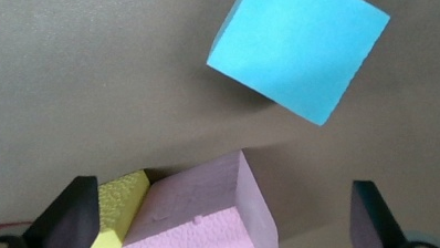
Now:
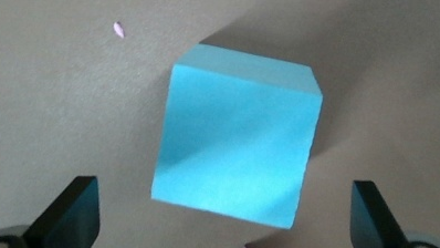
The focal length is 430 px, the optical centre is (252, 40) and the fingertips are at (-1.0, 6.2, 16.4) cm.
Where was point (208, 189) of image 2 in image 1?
[261, 70]
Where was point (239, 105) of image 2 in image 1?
[317, 3]
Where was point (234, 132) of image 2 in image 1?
[304, 26]
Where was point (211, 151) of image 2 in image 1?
[277, 37]
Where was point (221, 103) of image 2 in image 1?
out of view
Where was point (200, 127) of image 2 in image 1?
[274, 14]
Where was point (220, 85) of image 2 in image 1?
out of view
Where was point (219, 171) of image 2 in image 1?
[277, 57]
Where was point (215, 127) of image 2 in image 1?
[287, 17]
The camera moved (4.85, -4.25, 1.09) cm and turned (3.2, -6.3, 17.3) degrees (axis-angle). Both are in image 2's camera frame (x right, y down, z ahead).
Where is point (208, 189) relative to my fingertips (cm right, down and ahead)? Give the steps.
Match in image 1: (261, 70)
Lens distortion: small
Without the rotation = (261, 70) rotated by (-3.2, 6.3, -17.3) degrees = (320, 83)
Parallax in x = 320 - 208 = 112 px
Pixels from centre = 320 - 252 = 68 px
Depth = (focal length · move right - pixels from centre · move ahead) / parallax = (430 · 4.85 - 68 · 1.09) / 112 = (2085.5 - 74.12) / 112 = 2011.38 / 112 = 18.0 cm
Right of the camera = (x - centre x) · depth / focal length = (208 - 252) · 18.0 / 430 = -1.8 cm
Down from the camera = (y - centre y) · depth / focal length = (189 - 40) · 18.0 / 430 = 6.2 cm
Offset = (right, down, depth) - fingertips = (-1.8, 6.2, 18.0) - (-1.0, 6.2, 16.4) = (-0.8, 0.0, 1.6) cm
Between the fingers? no
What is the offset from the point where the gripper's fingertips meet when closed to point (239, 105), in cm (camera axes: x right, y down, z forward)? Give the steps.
Match in image 1: (317, 3)
Lens distortion: small
Without the rotation = (317, 3) rotated by (-3.2, 6.3, -17.3) degrees = (355, 1)
Parallax in x = 355 - 239 = 116 px
Pixels from centre = 355 - 252 = 103 px
Depth = (focal length · move right - pixels from centre · move ahead) / parallax = (430 · 4.85 - 103 · 1.09) / 116 = (2085.5 - 112.27) / 116 = 1973.23 / 116 = 17.0 cm
Right of the camera = (x - centre x) · depth / focal length = (239 - 252) · 17.0 / 430 = -0.5 cm
Down from the camera = (y - centre y) · depth / focal length = (105 - 40) · 17.0 / 430 = 2.6 cm
Offset = (right, down, depth) - fingertips = (-0.5, 2.6, 17.0) - (-1.0, 6.2, 16.4) = (0.5, -3.6, 0.6) cm
Between the fingers? no
